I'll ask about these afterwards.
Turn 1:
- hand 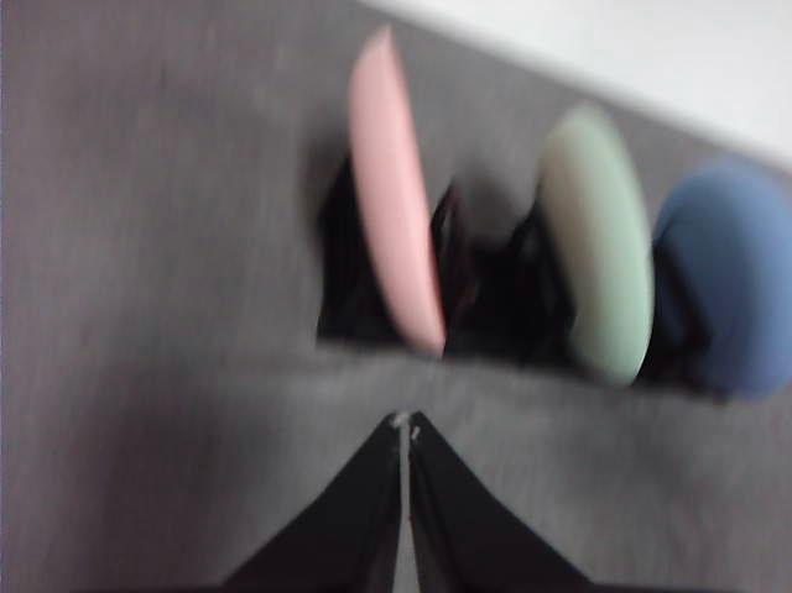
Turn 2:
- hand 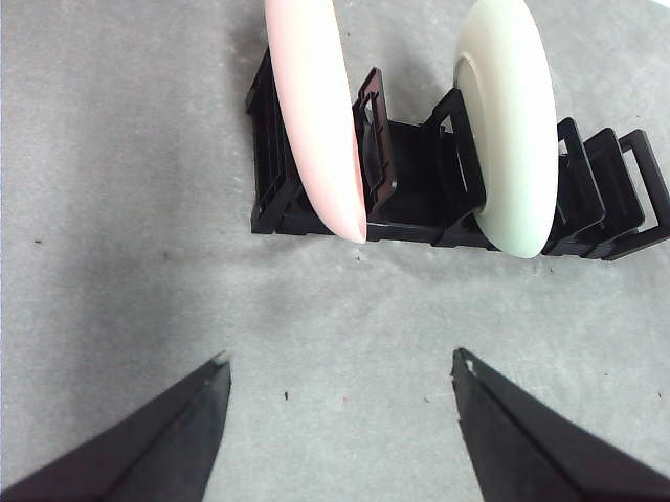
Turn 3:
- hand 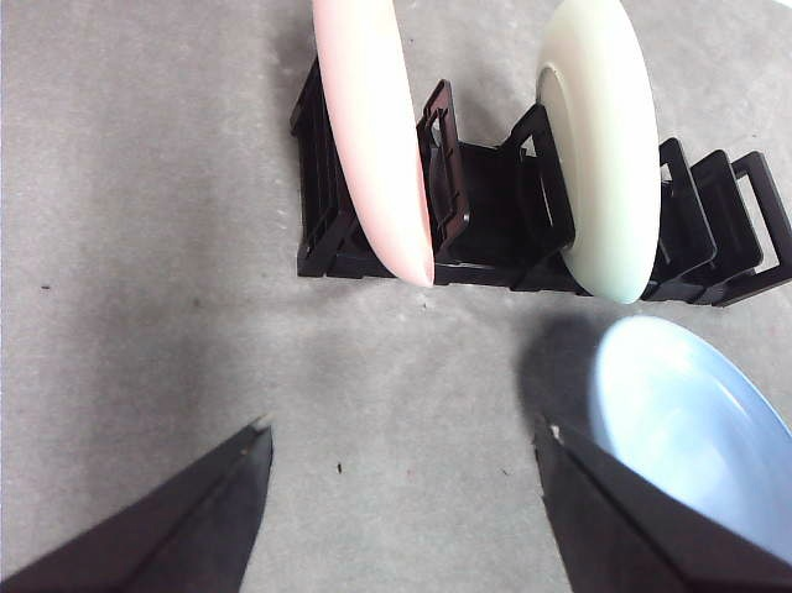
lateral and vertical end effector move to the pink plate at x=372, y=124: 0.02 meters left and 0.06 meters up
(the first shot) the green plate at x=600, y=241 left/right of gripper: right
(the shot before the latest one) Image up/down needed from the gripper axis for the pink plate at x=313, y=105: up
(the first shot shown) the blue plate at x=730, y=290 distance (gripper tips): 0.38 meters
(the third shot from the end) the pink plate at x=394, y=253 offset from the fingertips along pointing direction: 0.17 meters
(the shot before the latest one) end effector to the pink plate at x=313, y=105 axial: 0.15 meters
